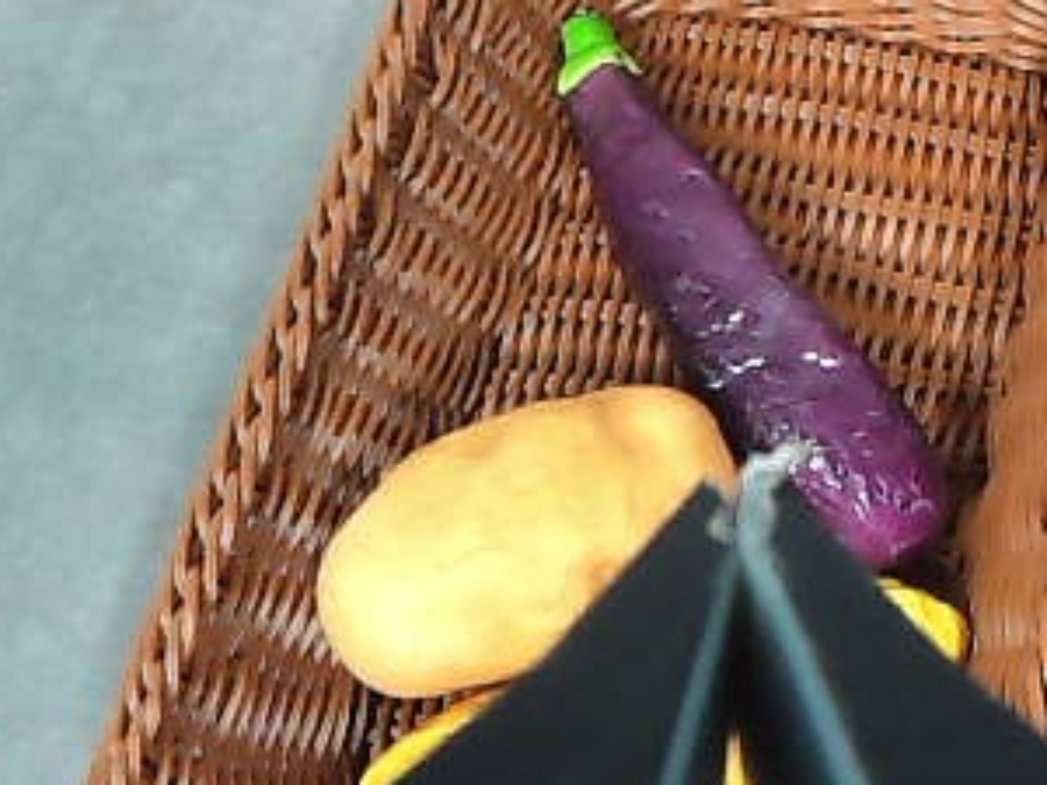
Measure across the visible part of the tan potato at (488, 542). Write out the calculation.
Physical span ~ 8.5 cm
Edges: (349, 674), (651, 389)
Apparent span = sqrt((651 - 349)**2 + (674 - 389)**2) = 415 px
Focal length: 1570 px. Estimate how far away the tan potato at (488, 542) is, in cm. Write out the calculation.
Distance from the camera = focal length * physical span / apparent span = 1570 * 8.5 / 415 = 32.2 cm
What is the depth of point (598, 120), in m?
0.390
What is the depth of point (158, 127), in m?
0.453
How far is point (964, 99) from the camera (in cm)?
42.0
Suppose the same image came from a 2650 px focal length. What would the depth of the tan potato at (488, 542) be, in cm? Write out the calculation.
Distance from the camera = focal length * physical span / apparent span = 2650 * 8.5 / 415 = 54.3 cm
